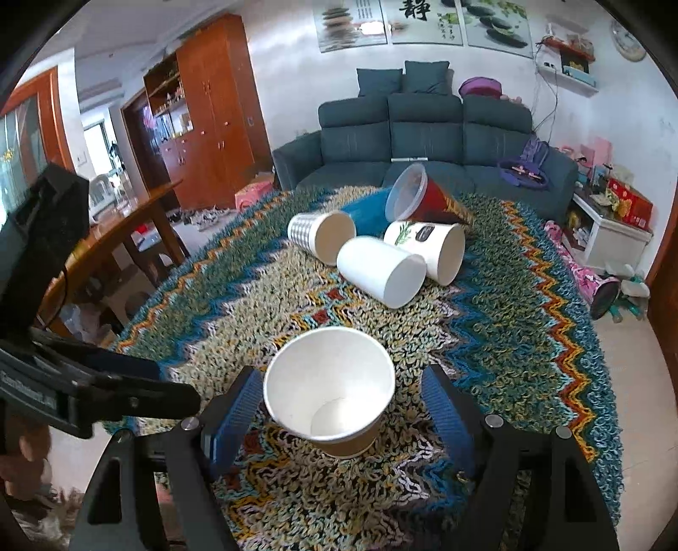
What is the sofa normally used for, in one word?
Sitting

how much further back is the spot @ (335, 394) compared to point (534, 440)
~4.8 inches

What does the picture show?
A gripper reaches around a white cup on a colorful zigzag-patterned cloth, with more cups lying behind it and a sofa in the background of a living room.

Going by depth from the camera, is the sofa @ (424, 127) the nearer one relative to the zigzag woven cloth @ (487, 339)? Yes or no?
no

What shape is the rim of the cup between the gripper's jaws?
Its rim is round.

